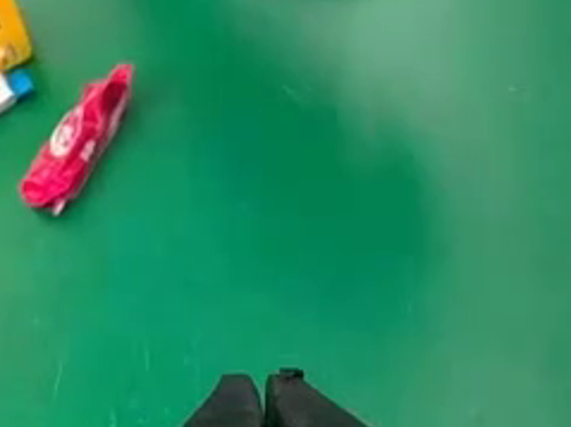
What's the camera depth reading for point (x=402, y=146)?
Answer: roughly 36.1 cm
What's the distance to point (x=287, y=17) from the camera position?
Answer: roughly 43.4 cm
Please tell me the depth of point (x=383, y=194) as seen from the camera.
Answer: roughly 34.6 cm
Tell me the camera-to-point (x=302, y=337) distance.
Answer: roughly 30.9 cm
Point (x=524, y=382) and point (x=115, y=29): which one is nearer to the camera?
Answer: point (x=524, y=382)
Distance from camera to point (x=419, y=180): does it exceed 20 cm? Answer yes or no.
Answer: yes
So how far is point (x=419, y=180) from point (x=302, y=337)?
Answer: roughly 9.0 cm
